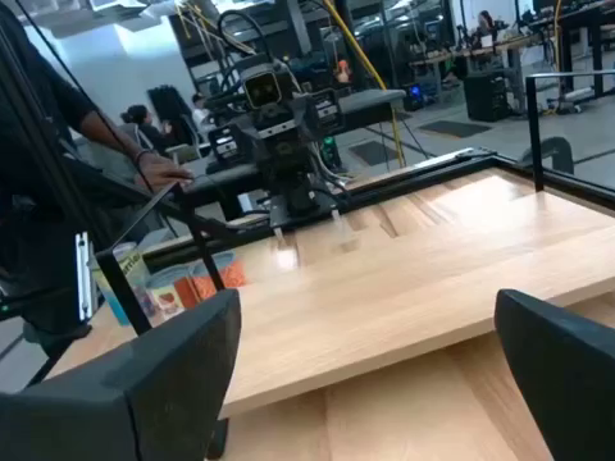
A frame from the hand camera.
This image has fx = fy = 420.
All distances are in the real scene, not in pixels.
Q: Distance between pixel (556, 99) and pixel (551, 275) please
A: 473.6 cm
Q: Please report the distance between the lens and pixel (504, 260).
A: 36.4 cm
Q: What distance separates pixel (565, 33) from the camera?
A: 390.1 cm
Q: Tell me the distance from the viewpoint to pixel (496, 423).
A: 26.5 cm
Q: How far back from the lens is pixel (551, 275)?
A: 32.2 cm
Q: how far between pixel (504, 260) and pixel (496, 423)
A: 15.0 cm
